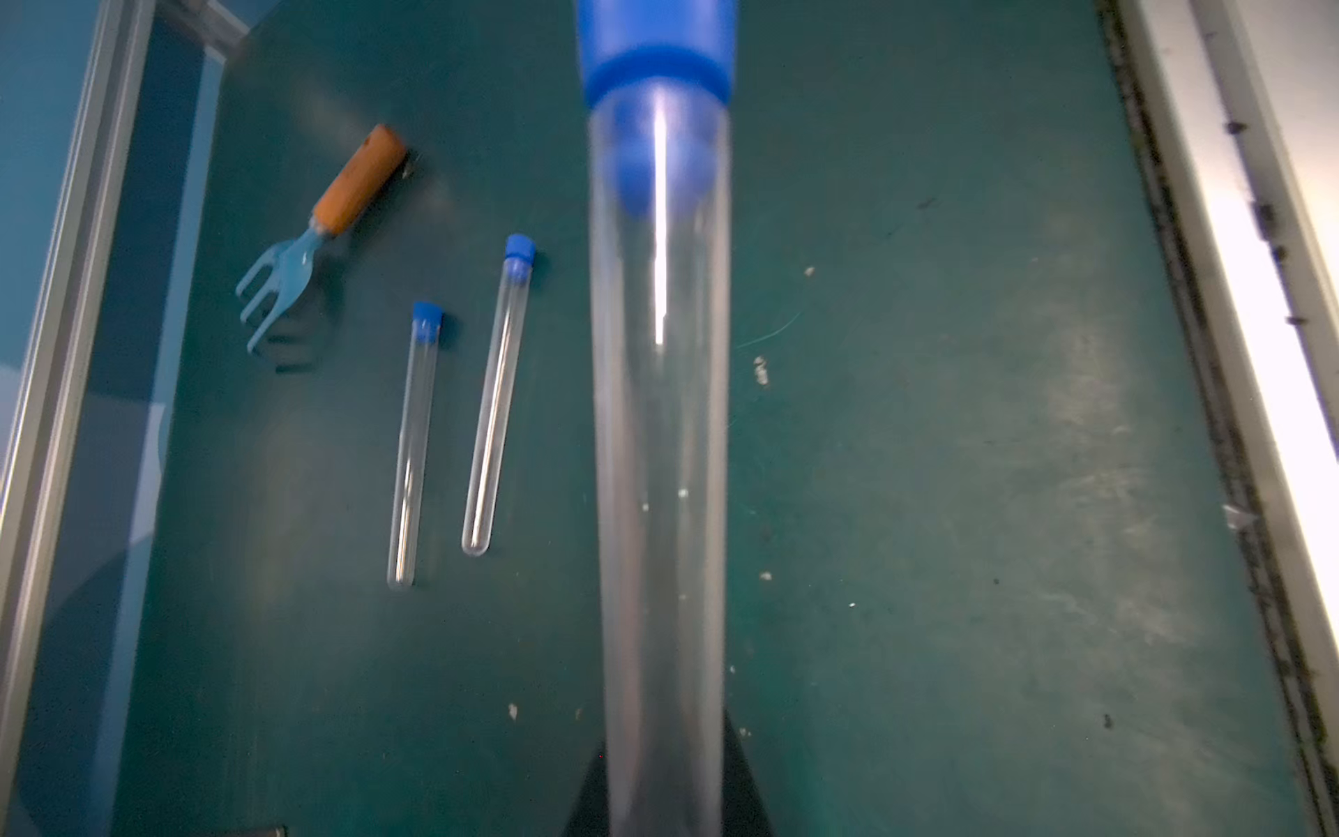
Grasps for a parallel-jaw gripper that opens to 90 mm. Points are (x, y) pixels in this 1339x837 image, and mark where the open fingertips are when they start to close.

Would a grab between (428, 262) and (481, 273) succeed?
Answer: No

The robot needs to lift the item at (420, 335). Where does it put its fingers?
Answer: [[408, 312], [459, 324]]

